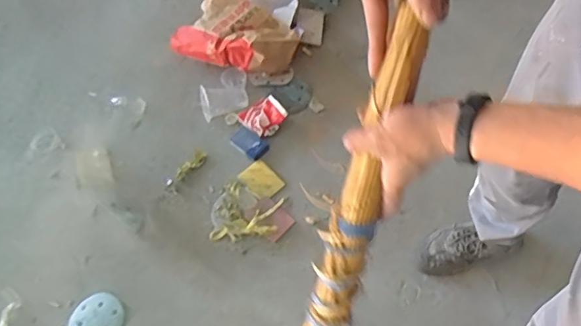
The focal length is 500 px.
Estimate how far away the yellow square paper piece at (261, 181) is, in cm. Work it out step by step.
Edge pixels: (247, 166), (276, 195)
True size ≈ 10.1 cm
Size in the image = √((276 − 247)² + (195 − 166)²) = 41 px
Depth = focal length × true size ÷ size in the image = 500 × 10.1 ÷ 41 = 123.2 cm
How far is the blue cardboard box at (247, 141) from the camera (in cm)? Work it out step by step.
Edge pixels: (236, 130), (264, 154)
True size ≈ 9.6 cm
Size in the image = √((264 − 236)² + (154 − 130)²) = 37 px
Depth = focal length × true size ÷ size in the image = 500 × 9.6 ÷ 37 = 129.7 cm
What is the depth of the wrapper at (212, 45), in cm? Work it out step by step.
Edge pixels: (170, 38), (254, 56)
True size ≈ 22.9 cm
Size in the image = √((254 − 170)² + (56 − 38)²) = 86 px
Depth = focal length × true size ÷ size in the image = 500 × 22.9 ÷ 86 = 133.1 cm
